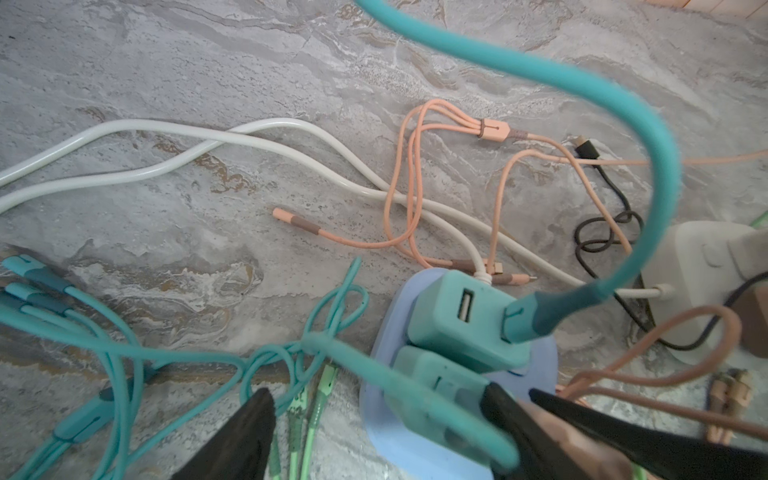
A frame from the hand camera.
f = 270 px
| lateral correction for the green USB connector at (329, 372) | left |
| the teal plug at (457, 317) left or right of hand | right |
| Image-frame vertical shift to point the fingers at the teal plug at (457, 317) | up |
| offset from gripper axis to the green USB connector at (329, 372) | left 1.0 inches; down 1.7 inches |
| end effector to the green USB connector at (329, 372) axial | 1.9 inches |
